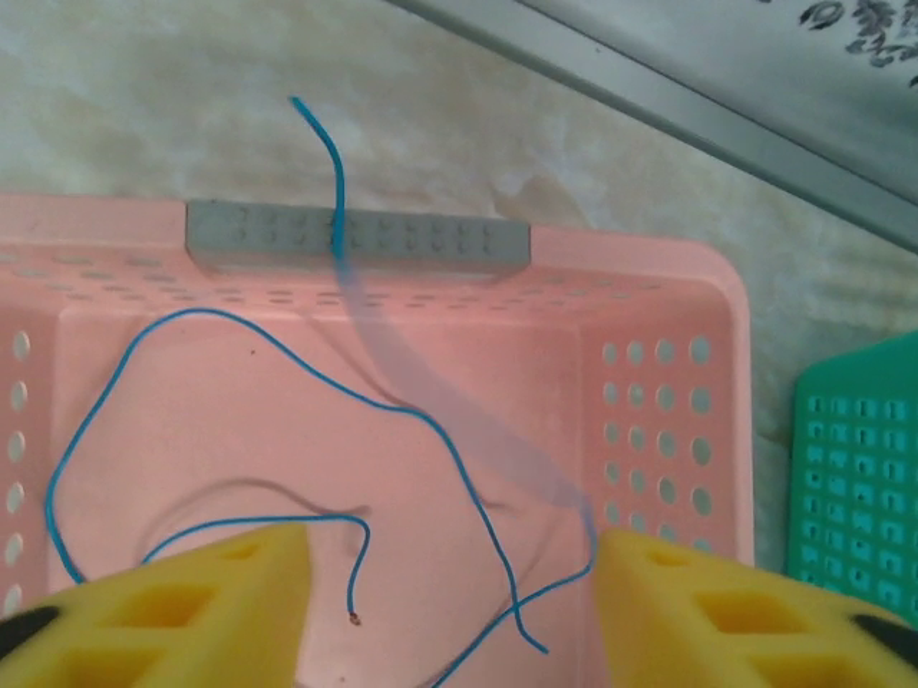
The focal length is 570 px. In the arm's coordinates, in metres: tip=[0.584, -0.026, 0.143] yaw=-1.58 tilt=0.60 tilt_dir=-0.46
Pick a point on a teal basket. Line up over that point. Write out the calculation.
Teal basket: at (852, 538)
Spot straight below the gripper: (359, 465)
Offset right in the image ≈ 0.180 m
Offset up in the image ≈ -0.027 m
Image right, in the arm's axes = (cos(yaw), sin(yaw)) = (cos(-1.58), sin(-1.58)) = (-0.009, -1.000)
Image up, in the arm's axes = (-sin(yaw), cos(yaw)) = (1.000, -0.009)
Move = offset right × image right + offset up × image up = 0.180 × (-0.009, -1.000) + (-0.027) × (1.000, -0.009) = (-0.029, -0.180) m
New position = tip + move = (0.584, -0.026) + (-0.029, -0.180) = (0.555, -0.206) m
Length of the move = √((-0.029)² + (-0.180)²) = 0.182 m
Lined up before moving (within 0.02 m)? 0.182 ≥ 0.02, so no
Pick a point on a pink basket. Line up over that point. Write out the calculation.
Pink basket: at (607, 350)
Spot straight below the gripper: (359, 465)
Offset right in the image ≈ 0.089 m
Offset up in the image ≈ 0.043 m
Image right, in the arm's axes = (cos(yaw), sin(yaw)) = (cos(-1.58), sin(-1.58)) = (-0.009, -1.000)
Image up, in the arm's axes = (-sin(yaw), cos(yaw)) = (1.000, -0.009)
Move = offset right × image right + offset up × image up = 0.089 × (-0.009, -1.000) + 0.043 × (1.000, -0.009) = (0.042, -0.089) m
New position = tip + move = (0.584, -0.026) + (0.042, -0.089) = (0.626, -0.115) m
Length of the move = √(0.042² + (-0.089)²) = 0.098 m
Lined up before moving (within 0.02 m)? 0.098 ≥ 0.02, so no
